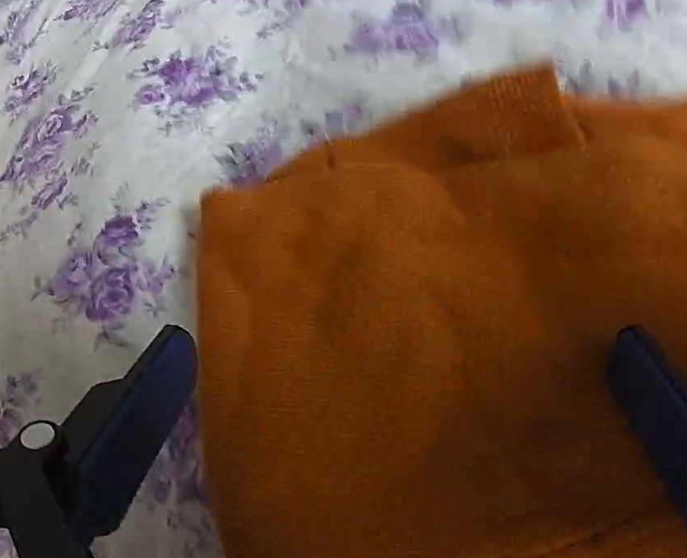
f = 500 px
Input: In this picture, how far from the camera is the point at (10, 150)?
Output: Approximately 23.3cm
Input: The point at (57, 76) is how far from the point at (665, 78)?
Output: Approximately 32.2cm
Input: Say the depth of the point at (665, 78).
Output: Approximately 14.7cm
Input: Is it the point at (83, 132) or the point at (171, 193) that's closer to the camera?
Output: The point at (171, 193)
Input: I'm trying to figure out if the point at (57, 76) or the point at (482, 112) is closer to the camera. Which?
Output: The point at (482, 112)
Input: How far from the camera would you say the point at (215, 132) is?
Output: Approximately 19.5cm
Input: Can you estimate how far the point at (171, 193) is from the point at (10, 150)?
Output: Approximately 14.0cm
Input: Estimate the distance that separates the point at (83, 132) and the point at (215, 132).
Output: Approximately 7.4cm
